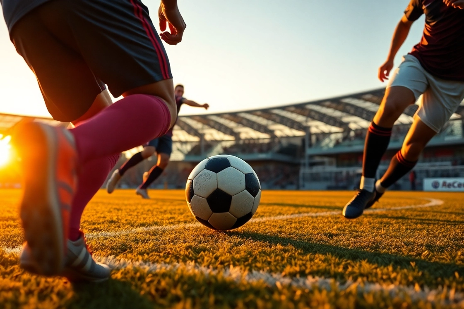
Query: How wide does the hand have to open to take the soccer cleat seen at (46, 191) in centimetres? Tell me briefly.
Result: Around 9.2cm, I'd say.
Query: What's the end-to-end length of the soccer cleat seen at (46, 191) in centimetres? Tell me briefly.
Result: 27.1cm.
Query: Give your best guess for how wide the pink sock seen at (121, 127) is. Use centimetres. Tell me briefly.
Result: Roughly 10.1cm.
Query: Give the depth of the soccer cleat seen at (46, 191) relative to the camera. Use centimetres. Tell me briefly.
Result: The camera is 75.4cm from the soccer cleat seen at (46, 191).
